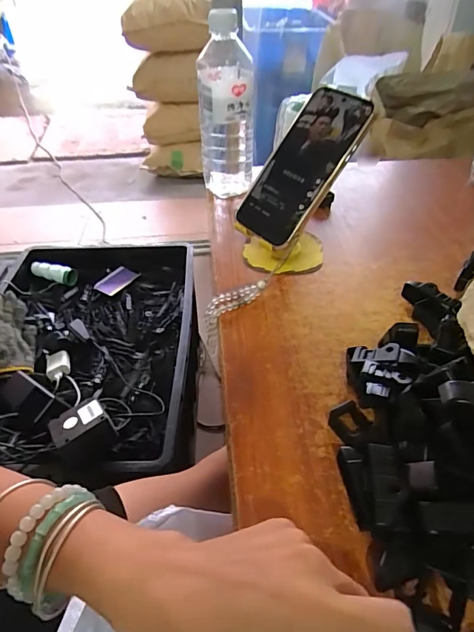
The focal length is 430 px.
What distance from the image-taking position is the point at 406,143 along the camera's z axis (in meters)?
0.893

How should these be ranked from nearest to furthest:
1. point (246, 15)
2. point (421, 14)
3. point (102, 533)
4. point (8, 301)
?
point (102, 533)
point (8, 301)
point (421, 14)
point (246, 15)

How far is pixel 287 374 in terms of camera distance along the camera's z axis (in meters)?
0.368

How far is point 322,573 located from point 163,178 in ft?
6.749

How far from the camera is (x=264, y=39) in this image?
64.56 inches

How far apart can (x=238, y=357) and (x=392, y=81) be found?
2.728 ft

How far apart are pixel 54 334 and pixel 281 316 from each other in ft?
2.037

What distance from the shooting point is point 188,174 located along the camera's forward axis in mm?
2019

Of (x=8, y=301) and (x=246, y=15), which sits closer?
(x=8, y=301)

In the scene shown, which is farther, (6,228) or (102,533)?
(6,228)

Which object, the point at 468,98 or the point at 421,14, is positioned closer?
the point at 468,98

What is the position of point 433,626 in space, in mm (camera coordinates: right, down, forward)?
(104, 164, 227)

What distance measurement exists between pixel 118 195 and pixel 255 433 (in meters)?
1.883

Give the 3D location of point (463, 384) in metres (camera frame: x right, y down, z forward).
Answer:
(0.135, 0.041, 0.256)

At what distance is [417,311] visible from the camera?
1.344ft

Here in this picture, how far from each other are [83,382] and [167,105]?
1546 mm

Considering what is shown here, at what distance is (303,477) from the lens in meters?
0.296

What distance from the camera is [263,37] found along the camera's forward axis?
1.640 meters

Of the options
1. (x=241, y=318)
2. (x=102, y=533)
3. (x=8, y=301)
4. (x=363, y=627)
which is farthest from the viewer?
(x=8, y=301)

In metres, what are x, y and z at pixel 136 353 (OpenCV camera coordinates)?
(-0.199, 0.075, 0.853)

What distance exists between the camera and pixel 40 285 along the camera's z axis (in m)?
1.032

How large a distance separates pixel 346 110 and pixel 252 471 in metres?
0.355

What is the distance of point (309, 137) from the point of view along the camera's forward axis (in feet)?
1.486
